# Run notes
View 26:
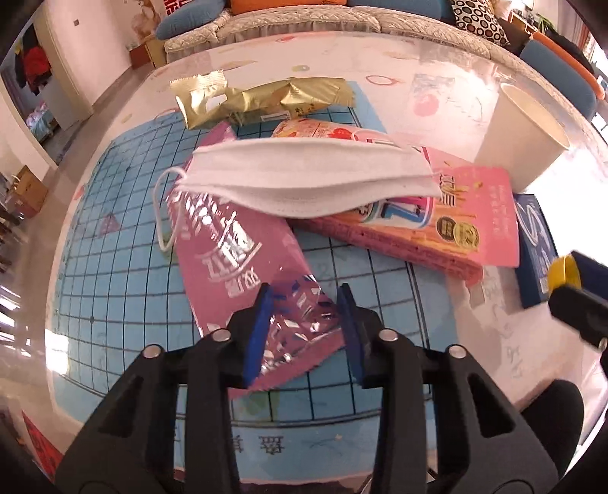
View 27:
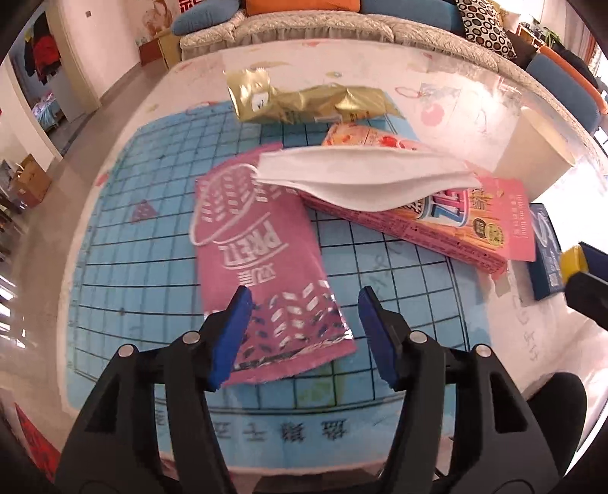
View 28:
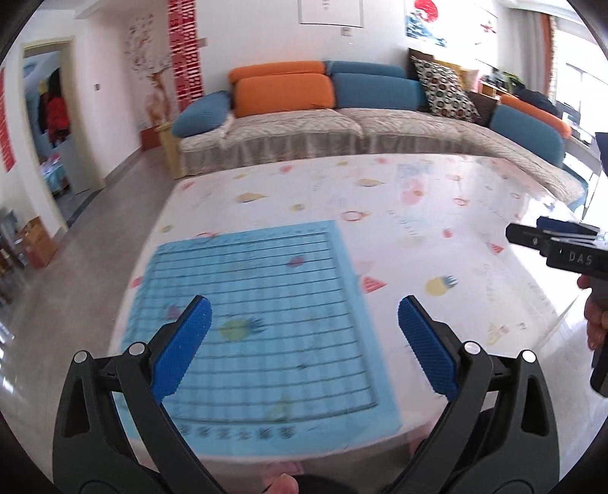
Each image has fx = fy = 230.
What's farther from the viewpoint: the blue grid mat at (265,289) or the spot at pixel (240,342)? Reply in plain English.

Between the blue grid mat at (265,289) and the spot at pixel (240,342), the greater distance from the camera belongs to the blue grid mat at (265,289).

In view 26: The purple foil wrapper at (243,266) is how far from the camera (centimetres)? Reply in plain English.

The estimated depth of the purple foil wrapper at (243,266) from the camera is 11.9 centimetres.

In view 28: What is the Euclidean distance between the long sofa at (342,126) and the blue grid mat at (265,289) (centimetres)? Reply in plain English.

In the real scene, the long sofa at (342,126) and the blue grid mat at (265,289) are separated by 108.5 centimetres, point to point.

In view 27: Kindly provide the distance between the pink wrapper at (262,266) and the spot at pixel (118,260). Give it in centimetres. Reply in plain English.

The pink wrapper at (262,266) and the spot at pixel (118,260) are 13.2 centimetres apart.

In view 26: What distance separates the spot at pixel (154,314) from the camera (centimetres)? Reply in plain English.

From where the picture was taken, the spot at pixel (154,314) is about 12.5 centimetres away.

